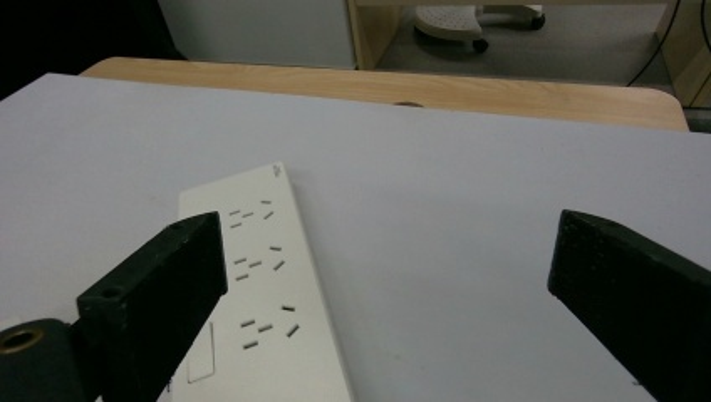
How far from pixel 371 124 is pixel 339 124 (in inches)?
1.24

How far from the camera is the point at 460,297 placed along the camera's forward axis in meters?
0.218

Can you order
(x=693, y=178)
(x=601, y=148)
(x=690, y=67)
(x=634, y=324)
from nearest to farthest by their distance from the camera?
(x=634, y=324)
(x=693, y=178)
(x=601, y=148)
(x=690, y=67)

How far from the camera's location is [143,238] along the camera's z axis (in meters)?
0.287

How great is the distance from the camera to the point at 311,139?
34.5 centimetres

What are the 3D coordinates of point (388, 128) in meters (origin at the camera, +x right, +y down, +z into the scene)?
(0.031, -0.068, 0.341)

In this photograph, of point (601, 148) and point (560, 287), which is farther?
point (601, 148)

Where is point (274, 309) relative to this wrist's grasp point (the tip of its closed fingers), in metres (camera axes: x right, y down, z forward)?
(-0.054, 0.054, 0.090)

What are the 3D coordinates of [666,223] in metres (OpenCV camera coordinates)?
(0.200, 0.015, 0.233)

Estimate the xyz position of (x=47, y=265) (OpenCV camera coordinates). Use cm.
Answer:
(-24.0, 5.1, 28.2)

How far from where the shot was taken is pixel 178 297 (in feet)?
0.240

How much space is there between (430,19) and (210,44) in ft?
3.216

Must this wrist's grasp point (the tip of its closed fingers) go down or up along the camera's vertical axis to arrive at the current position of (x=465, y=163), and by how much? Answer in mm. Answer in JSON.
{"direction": "up", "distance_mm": 37}

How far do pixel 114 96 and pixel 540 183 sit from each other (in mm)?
506

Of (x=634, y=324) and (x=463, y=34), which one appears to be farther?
(x=463, y=34)

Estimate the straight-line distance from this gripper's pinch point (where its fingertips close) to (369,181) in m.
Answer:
0.185

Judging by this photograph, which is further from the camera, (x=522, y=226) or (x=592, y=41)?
(x=592, y=41)

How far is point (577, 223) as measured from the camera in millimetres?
86

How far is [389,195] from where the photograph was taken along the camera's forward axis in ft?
0.930

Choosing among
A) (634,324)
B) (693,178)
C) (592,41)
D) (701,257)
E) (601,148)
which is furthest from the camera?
(592,41)

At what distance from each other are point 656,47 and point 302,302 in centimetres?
188.1

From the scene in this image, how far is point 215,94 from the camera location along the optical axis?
17.05 inches

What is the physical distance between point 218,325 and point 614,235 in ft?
0.620

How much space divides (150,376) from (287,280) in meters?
0.150

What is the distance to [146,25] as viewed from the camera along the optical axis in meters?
1.207

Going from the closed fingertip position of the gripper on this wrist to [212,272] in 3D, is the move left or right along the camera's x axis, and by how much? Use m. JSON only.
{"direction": "left", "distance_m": 0.043}

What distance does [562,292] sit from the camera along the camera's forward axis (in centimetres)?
9.2
